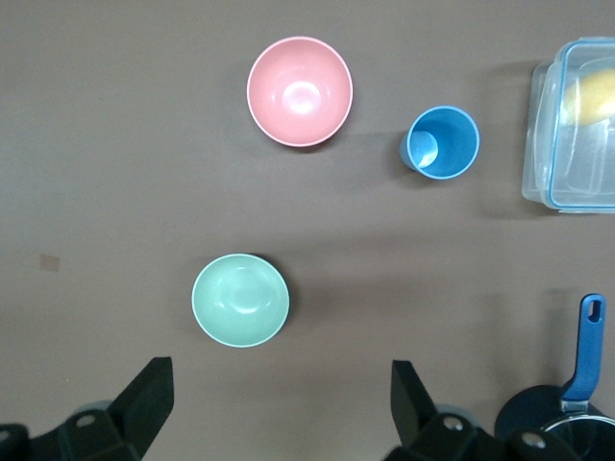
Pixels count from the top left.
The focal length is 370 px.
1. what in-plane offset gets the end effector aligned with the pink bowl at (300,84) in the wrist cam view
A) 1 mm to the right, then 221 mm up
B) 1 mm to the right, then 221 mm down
A) 1 mm to the right, then 221 mm up
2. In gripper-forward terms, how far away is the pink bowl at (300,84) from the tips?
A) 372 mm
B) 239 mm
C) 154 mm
A) 372 mm
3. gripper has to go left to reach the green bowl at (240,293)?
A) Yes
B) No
A) Yes
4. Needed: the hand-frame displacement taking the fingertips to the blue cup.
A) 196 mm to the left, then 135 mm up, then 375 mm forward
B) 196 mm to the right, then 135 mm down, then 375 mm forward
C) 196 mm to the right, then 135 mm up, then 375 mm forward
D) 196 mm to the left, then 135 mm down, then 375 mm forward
C) 196 mm to the right, then 135 mm up, then 375 mm forward
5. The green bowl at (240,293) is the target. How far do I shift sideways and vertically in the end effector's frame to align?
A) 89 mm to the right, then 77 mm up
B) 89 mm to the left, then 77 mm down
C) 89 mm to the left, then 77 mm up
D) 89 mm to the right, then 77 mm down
B) 89 mm to the left, then 77 mm down
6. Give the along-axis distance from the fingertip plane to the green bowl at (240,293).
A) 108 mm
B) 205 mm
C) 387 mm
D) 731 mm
C) 387 mm
